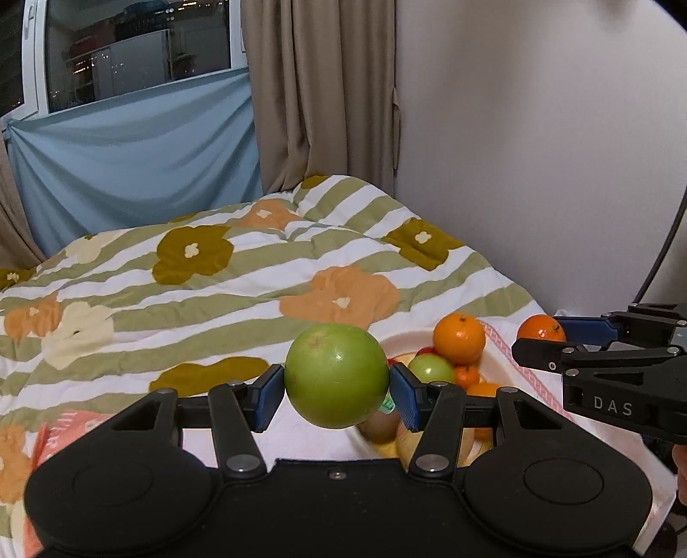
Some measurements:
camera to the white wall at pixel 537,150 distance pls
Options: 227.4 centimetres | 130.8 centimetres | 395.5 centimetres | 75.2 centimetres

75.2 centimetres

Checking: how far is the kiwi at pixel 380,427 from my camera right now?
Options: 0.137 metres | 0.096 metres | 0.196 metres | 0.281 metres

0.281 metres

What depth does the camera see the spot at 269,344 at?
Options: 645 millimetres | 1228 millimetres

645 millimetres

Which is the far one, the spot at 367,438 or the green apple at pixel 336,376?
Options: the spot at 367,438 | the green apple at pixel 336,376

the spot at 367,438

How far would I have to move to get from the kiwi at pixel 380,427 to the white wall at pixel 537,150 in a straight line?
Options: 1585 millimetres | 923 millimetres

923 millimetres

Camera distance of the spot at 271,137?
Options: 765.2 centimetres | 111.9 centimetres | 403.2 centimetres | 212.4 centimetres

111.9 centimetres

